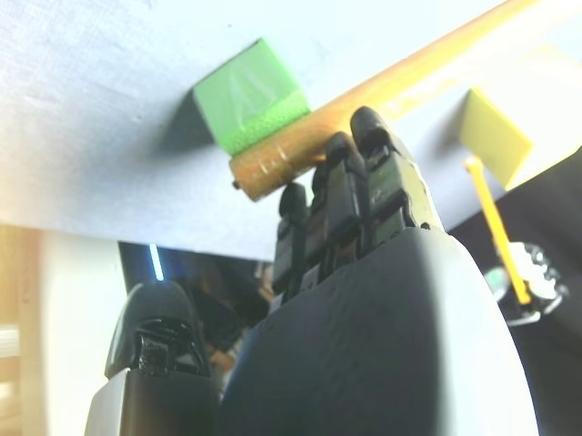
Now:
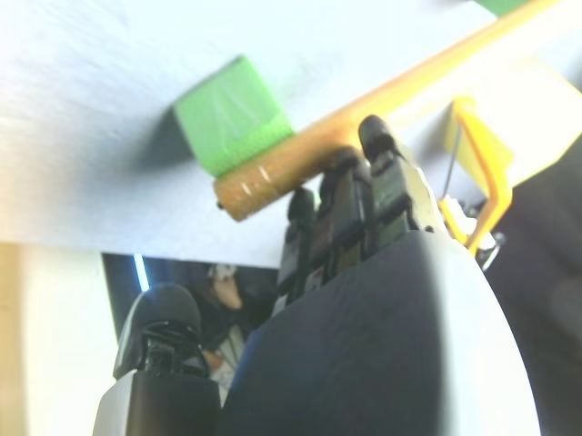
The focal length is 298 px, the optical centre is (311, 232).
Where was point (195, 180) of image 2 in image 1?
[212, 167]
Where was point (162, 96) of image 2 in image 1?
[182, 80]
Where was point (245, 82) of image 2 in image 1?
[262, 63]
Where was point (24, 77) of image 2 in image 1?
[53, 58]
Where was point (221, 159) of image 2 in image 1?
[237, 136]
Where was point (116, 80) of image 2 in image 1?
[139, 63]
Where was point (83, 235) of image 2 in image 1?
[104, 222]
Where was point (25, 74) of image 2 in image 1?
[54, 55]
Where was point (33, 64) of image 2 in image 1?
[62, 45]
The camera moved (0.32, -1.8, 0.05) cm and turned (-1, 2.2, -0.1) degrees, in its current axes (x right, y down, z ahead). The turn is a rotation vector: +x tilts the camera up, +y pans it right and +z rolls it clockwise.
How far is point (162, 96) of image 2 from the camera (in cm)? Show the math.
Match in image 1: (182, 80)
Lens distortion: small
Without the rotation = (182, 80) rotated by (1, -2.2, 0.1) degrees = (167, 70)
Parallax in y = 70 - 96 = -26 px
Pixels from centre = 70 - 232 = -162 px
Depth = (focal length · move down - pixels from centre · move ahead) / parallax = (298 · (-1.8) - (-162) · 0.05) / (-26) = (-536.4 - (-8.1)) / (-26) = -528.3 / (-26) = 20.3 cm
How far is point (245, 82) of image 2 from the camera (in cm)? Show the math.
Match in image 1: (262, 63)
Lens distortion: small
Without the rotation = (262, 63) rotated by (1, -2.2, 0.1) degrees = (250, 55)
Parallax in y = 55 - 82 = -27 px
Pixels from centre = 55 - 232 = -177 px
Depth = (focal length · move down - pixels from centre · move ahead) / parallax = (298 · (-1.8) - (-177) · 0.05) / (-27) = (-536.4 - (-8.85)) / (-27) = -527.55 / (-27) = 19.5 cm
